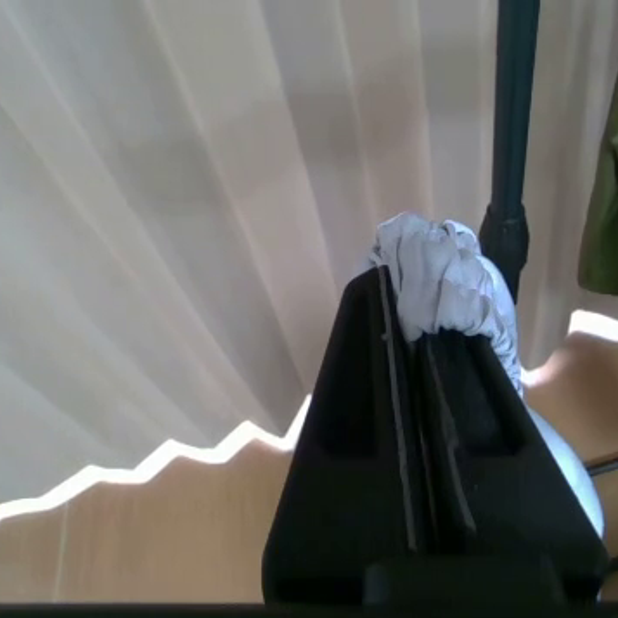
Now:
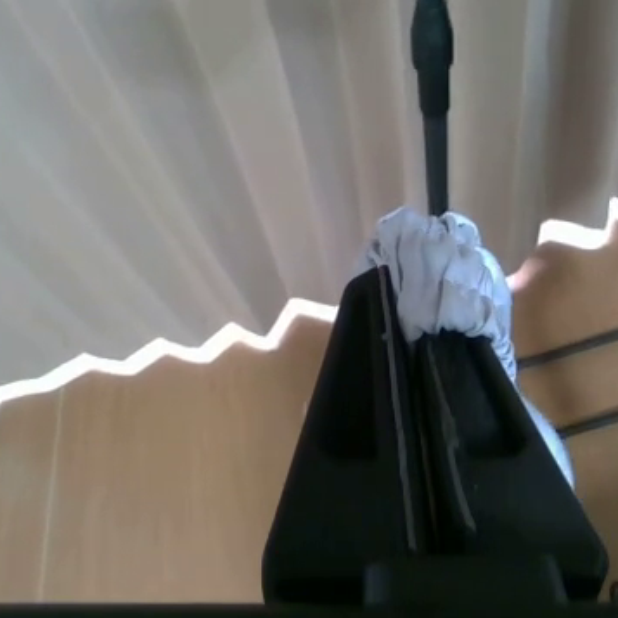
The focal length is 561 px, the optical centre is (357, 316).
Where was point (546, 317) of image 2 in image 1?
[579, 421]
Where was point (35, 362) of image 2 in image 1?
[36, 476]
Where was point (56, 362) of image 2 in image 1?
[60, 477]
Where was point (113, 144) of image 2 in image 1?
[127, 277]
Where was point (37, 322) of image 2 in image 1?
[42, 441]
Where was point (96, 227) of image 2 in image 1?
[107, 353]
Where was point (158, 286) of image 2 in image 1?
[171, 403]
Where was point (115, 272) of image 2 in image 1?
[126, 393]
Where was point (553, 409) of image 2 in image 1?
hidden
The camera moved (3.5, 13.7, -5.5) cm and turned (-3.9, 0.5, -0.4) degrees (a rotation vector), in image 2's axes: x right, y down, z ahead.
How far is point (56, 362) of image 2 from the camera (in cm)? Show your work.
In image 1: (60, 477)
Lens distortion: small
With the camera's turn undone = (60, 477) rotated by (3.9, -0.5, 0.4) degrees = (58, 435)
Parallax in y = 435 - 362 = 73 px
Pixels from centre = 435 - 316 = 119 px
Depth = (focal length * move down - pixels from centre * move ahead) / parallax = (561 * 13.7 - 119 * (-5.5)) / 73 = (7685.7 - (-654.5)) / 73 = 8340.2 / 73 = 114.2 cm
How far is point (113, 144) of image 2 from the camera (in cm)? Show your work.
In image 1: (127, 277)
Lens distortion: small
With the camera's turn undone = (127, 277) rotated by (3.9, -0.5, 0.4) degrees = (120, 237)
Parallax in y = 237 - 144 = 93 px
Pixels from centre = 237 - 316 = -79 px
Depth = (focal length * move down - pixels from centre * move ahead) / parallax = (561 * 13.7 - (-79) * (-5.5)) / 93 = (7685.7 - 434.5) / 93 = 7251.2 / 93 = 78.0 cm
